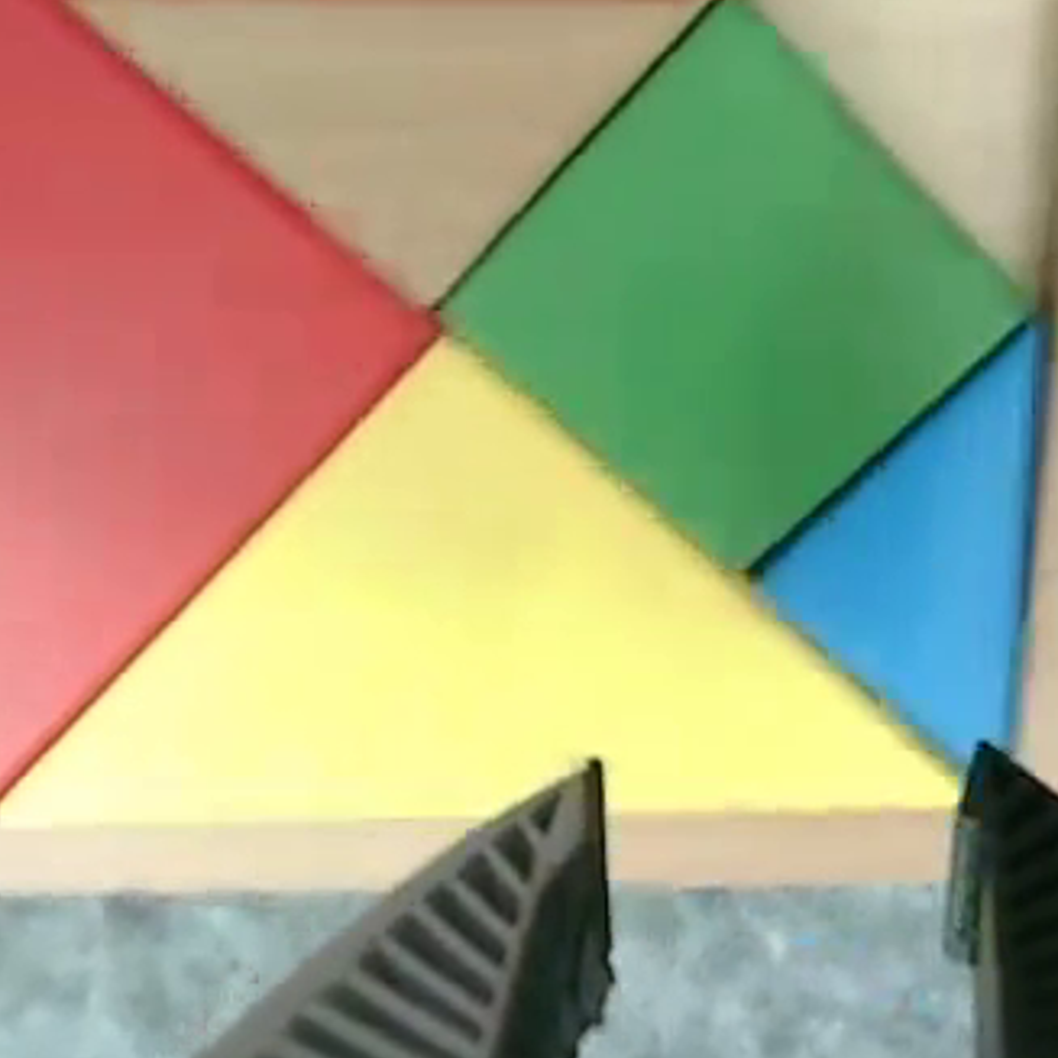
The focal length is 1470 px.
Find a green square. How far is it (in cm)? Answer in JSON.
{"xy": [729, 296], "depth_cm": 11.8}
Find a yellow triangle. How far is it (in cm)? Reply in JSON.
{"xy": [276, 703], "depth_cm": 13.5}
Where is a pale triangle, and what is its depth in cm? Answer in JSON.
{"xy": [412, 118], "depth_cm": 11.0}
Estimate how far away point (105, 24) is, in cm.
10.5
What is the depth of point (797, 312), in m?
0.119
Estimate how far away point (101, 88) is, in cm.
10.8
